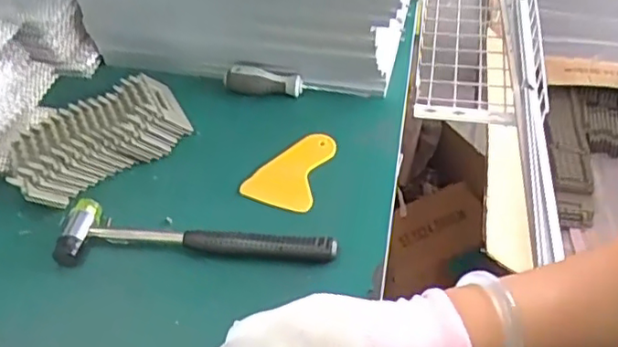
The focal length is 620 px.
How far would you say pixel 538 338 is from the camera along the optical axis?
390 millimetres

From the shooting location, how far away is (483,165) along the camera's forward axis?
1197 millimetres

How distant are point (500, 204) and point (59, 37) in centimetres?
69.9

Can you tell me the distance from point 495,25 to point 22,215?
34.69 inches

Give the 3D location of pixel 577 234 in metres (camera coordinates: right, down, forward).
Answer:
(0.455, 0.103, 1.053)

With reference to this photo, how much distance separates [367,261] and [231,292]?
0.384ft

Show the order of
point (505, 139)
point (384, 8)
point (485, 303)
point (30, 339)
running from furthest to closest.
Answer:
1. point (505, 139)
2. point (384, 8)
3. point (30, 339)
4. point (485, 303)

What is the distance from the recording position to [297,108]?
672mm

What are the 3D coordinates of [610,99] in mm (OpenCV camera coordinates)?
(565, -138, 1166)

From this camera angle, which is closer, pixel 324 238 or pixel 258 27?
pixel 324 238

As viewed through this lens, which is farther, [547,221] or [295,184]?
[547,221]

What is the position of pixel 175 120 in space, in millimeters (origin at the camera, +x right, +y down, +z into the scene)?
(-137, -54, 633)

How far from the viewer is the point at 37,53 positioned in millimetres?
706

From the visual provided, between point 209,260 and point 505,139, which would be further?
point 505,139

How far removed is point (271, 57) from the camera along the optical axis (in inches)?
26.57

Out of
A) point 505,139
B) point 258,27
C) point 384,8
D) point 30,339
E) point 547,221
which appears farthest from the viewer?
point 547,221

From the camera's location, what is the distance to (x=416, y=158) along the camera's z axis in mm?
1318

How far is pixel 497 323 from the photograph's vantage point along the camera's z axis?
39.2 cm

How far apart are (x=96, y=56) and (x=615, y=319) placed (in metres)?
0.602

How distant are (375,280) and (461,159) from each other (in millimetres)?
800

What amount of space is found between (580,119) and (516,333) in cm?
86.9

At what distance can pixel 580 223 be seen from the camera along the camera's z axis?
3.407ft

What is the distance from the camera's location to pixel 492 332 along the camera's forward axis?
392 mm
